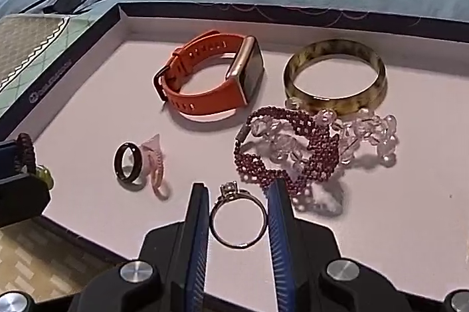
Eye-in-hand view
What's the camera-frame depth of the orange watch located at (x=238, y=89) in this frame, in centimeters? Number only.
23.3

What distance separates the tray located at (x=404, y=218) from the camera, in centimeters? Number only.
16.8

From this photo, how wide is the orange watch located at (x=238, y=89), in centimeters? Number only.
6.9

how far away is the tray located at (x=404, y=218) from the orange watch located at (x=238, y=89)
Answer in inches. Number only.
4.5

